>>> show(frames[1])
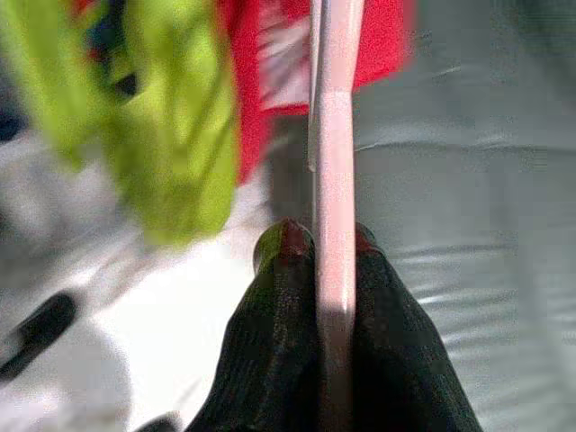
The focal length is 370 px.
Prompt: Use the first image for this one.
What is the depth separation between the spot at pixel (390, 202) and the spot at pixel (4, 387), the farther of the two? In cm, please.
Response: 15.9 cm.

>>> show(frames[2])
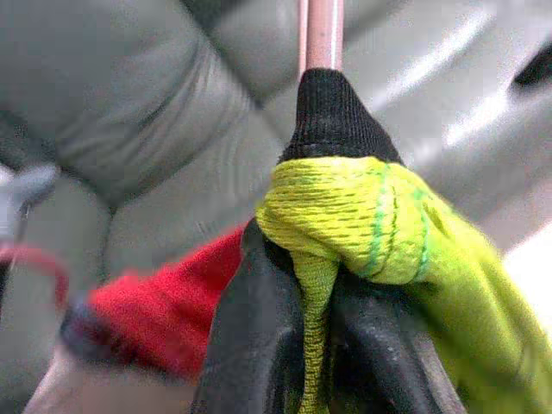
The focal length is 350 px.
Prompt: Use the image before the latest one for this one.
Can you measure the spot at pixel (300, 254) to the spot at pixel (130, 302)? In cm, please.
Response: 75.0 cm or so.

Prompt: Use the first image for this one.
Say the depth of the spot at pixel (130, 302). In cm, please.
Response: The camera is 72.9 cm from the spot at pixel (130, 302).

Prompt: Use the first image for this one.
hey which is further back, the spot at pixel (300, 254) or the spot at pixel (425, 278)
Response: It would be the spot at pixel (425, 278).

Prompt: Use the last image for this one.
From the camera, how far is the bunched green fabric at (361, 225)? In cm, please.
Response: Maybe 5.7 cm.

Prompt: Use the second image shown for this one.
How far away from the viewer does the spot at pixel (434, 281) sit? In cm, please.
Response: The depth is 6.3 cm.

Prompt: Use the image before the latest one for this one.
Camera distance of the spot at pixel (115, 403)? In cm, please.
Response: The depth is 65.1 cm.

